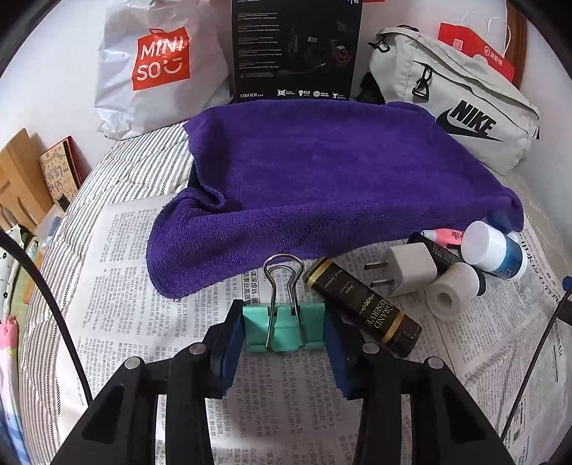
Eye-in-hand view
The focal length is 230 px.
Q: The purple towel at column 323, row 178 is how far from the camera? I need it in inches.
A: 7.7in
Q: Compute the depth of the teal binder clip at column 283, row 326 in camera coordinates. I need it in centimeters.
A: 10.3cm
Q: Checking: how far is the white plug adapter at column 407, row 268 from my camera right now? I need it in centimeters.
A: 11.5cm
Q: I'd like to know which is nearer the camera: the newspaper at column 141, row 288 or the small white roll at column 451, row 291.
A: the small white roll
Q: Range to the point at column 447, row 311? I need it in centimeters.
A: 10.7cm
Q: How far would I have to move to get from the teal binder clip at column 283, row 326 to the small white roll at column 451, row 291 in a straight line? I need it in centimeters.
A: 10.0cm
